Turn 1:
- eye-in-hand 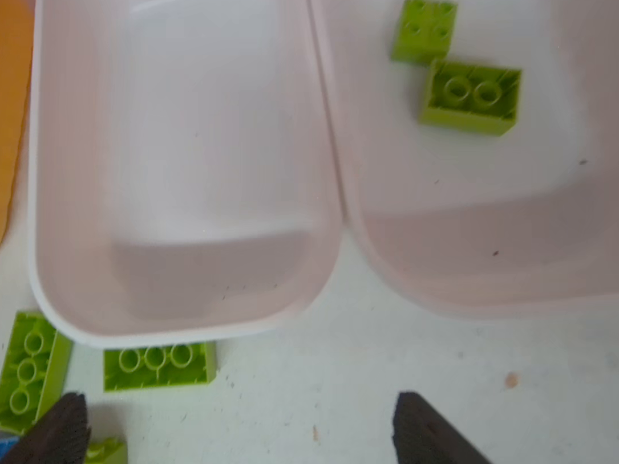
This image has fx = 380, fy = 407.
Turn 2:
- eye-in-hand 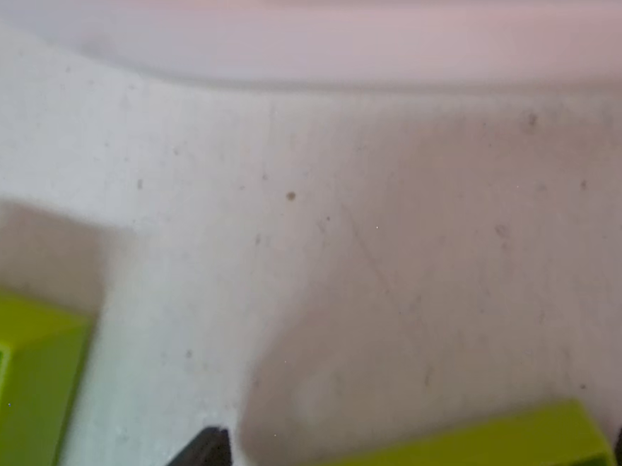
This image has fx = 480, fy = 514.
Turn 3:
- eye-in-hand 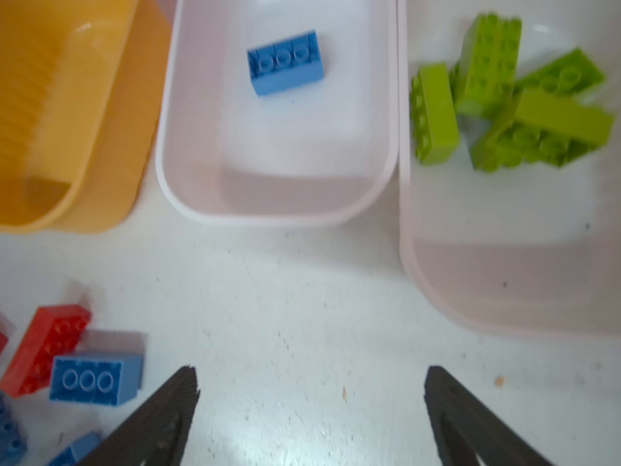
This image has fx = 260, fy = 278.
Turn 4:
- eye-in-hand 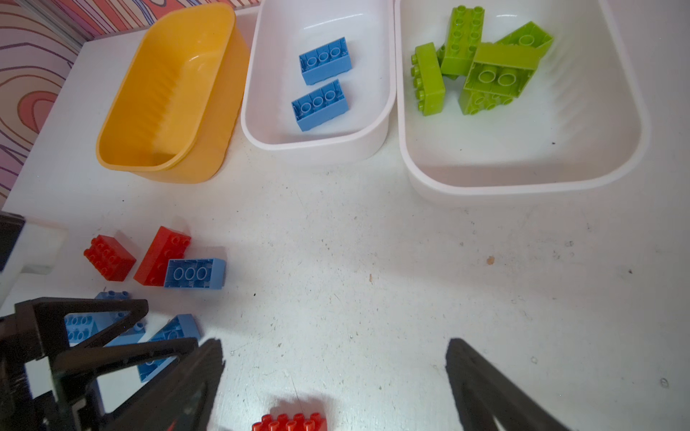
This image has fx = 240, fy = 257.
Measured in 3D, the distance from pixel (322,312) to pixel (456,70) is 269 mm.
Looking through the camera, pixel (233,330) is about 265 mm away.
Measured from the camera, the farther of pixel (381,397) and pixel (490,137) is pixel (490,137).
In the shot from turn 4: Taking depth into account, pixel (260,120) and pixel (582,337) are 354 mm apart.
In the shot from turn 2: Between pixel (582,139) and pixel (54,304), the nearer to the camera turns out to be pixel (582,139).
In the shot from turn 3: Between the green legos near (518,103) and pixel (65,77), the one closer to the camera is the green legos near (518,103).
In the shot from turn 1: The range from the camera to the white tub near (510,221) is 251 mm.
